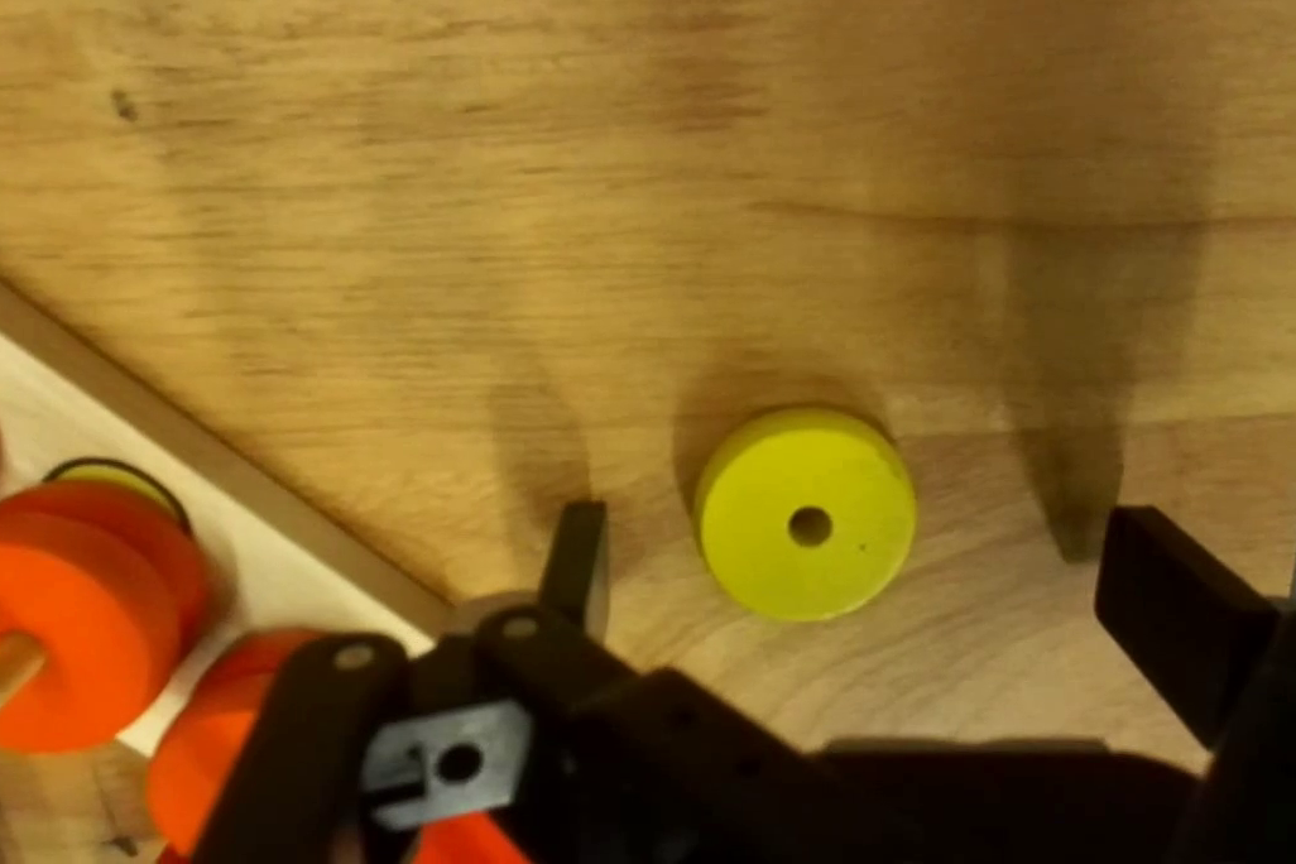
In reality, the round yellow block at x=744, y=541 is 3.6 cm wide.
